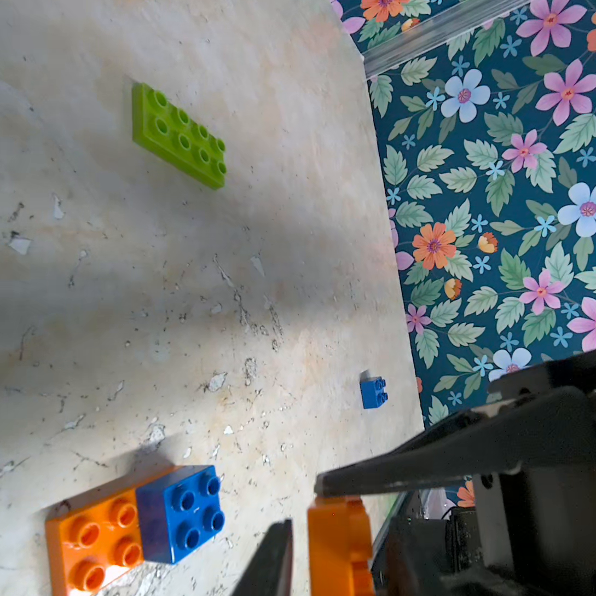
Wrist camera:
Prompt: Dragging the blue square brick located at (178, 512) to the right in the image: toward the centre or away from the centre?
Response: toward the centre

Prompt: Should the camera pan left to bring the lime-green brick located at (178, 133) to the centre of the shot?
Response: yes

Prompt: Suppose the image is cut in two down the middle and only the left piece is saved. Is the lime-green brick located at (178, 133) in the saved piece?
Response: yes

